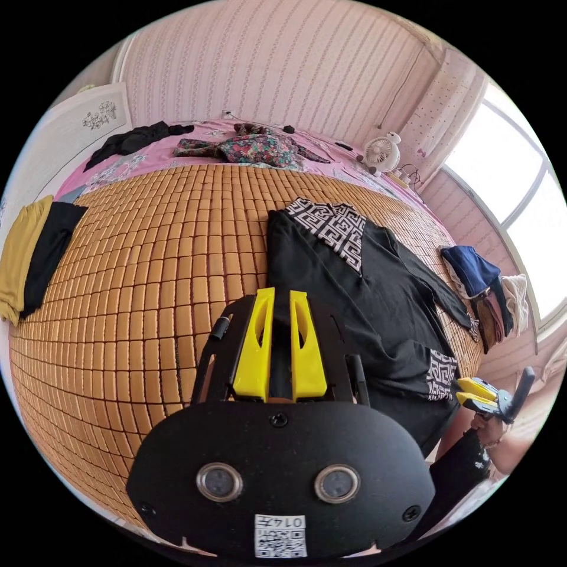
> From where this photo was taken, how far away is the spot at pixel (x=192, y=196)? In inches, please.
11.0 in
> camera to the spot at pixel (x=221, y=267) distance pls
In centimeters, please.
22.3 cm
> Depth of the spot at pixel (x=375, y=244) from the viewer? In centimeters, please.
34.0 cm
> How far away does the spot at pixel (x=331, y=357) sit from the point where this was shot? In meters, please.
0.073 m
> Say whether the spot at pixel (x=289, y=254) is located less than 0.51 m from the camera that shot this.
yes
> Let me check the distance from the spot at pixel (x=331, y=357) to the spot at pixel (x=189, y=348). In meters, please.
0.163 m
